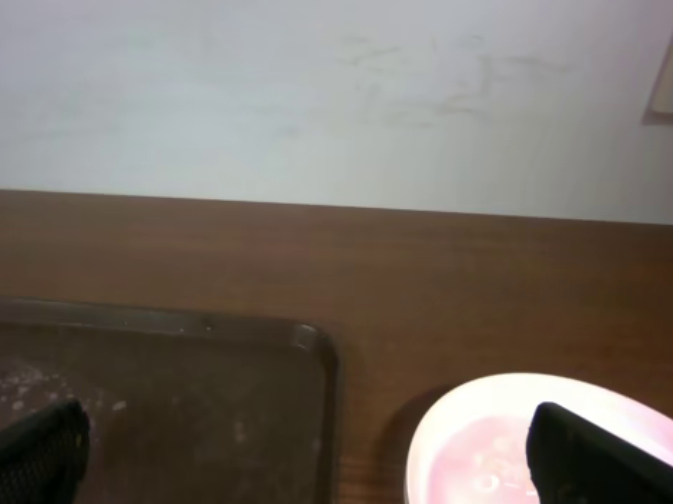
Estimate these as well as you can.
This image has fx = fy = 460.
> How far off is the plate at [481, 449] from the fingertips in each gripper direction (cm)? No need to be exact. Answer in JSON. Use signs: + is right and down and forward.
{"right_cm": 11, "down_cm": 15, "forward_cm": 13}
> Lateral offset direction of the tray at [96, 372] relative to the TCP: left or right? Answer in JSON.
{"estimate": "left"}
> Along the gripper's pointing direction, would the tray at [96, 372] lie beyond a 40 centimetres advance? Answer in JSON.
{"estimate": false}
